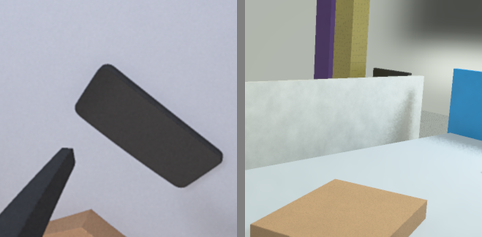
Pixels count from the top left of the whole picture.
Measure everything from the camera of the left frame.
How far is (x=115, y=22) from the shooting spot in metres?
0.197

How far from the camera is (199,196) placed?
0.893 ft

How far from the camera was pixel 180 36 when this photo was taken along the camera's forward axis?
0.603ft

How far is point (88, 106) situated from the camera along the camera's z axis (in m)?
0.245
